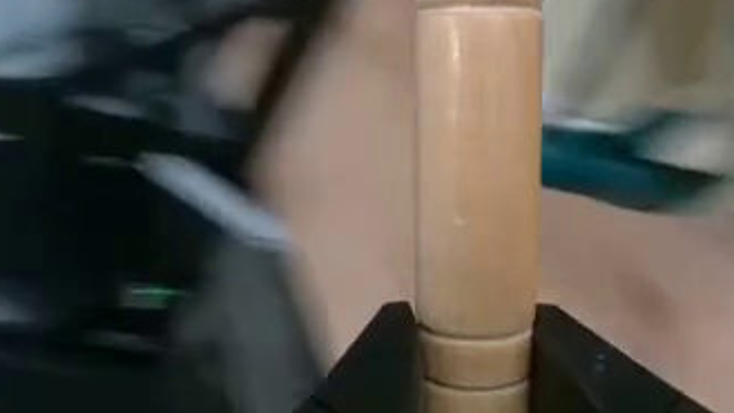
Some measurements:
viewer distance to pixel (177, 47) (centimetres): 67.9
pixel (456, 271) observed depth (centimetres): 9.6
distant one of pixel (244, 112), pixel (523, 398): pixel (244, 112)
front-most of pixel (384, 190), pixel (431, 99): pixel (431, 99)
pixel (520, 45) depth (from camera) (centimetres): 9.2
